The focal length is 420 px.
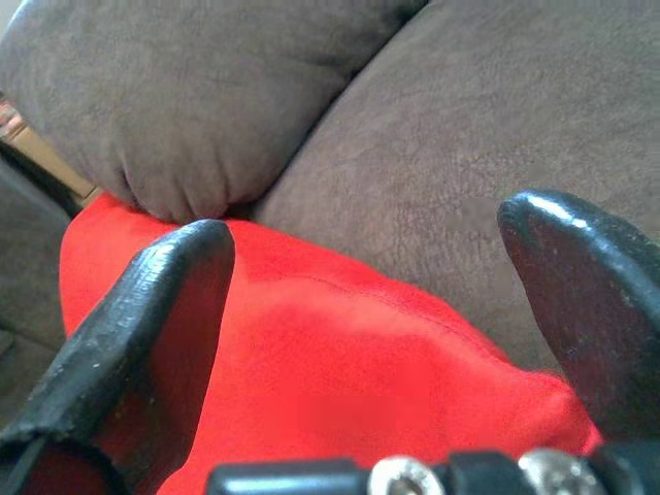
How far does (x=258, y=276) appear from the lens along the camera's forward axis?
0.556 feet

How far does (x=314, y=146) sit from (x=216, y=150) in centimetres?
6.4

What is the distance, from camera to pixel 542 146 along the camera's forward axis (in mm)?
173

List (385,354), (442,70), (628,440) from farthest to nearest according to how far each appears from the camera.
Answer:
(442,70), (385,354), (628,440)

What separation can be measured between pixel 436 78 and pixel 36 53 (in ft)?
0.85

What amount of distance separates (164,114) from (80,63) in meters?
0.07

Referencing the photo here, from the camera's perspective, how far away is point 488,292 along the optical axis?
0.16m

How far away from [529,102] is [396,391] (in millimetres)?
147

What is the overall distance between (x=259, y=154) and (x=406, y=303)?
0.592 feet

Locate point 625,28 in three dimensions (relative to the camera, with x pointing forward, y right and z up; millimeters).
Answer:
(180, 130, 94)

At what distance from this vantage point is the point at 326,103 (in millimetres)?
293

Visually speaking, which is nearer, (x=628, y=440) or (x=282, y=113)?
(x=628, y=440)

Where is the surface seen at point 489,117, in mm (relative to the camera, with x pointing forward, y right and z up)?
(199, 78, 61)

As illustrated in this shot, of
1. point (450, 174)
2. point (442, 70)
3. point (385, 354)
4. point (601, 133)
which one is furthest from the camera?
point (442, 70)

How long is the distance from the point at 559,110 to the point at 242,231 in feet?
0.58

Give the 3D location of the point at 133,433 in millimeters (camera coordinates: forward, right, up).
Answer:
(59, -28, -27)

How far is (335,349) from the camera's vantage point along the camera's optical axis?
13.2 centimetres

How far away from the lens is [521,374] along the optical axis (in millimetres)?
84

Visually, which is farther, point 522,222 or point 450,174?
point 450,174

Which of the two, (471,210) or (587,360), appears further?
(471,210)

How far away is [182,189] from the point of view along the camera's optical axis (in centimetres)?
26.9

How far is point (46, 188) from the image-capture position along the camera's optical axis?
919mm

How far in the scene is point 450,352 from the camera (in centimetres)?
10.0
